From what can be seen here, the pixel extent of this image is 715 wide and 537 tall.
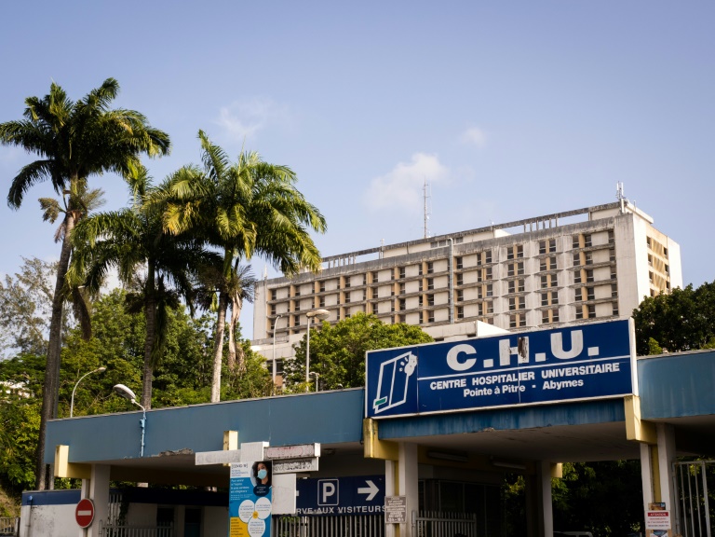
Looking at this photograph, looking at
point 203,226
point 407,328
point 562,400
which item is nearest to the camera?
point 562,400

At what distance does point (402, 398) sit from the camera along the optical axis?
867 inches

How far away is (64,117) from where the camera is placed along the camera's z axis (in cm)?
3538

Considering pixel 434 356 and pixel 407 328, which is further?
pixel 407 328

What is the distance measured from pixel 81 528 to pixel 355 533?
29.0 feet

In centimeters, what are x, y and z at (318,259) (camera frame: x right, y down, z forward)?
(-139, -32, 3416)

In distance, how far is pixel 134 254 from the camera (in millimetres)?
32625

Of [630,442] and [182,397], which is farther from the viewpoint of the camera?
[182,397]

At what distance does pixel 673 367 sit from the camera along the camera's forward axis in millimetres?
18938

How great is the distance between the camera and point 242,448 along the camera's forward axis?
806 inches

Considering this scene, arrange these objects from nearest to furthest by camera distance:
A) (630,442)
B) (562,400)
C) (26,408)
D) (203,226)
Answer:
1. (562,400)
2. (630,442)
3. (203,226)
4. (26,408)

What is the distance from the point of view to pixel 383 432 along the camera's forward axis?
73.5 feet

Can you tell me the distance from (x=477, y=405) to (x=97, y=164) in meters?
20.8

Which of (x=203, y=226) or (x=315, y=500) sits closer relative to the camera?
(x=315, y=500)

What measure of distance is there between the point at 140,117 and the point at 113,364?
36.2 meters

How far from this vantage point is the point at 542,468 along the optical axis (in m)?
30.4

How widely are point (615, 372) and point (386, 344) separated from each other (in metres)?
48.1

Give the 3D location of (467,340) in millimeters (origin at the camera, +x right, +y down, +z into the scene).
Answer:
(2442, 1597, 20984)

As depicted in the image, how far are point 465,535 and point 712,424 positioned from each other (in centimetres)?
790

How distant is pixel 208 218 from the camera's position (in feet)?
106

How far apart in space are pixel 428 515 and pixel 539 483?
289 inches

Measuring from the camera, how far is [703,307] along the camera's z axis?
5891cm

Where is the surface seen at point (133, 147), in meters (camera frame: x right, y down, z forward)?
(-8.53, -4.59, 36.09)
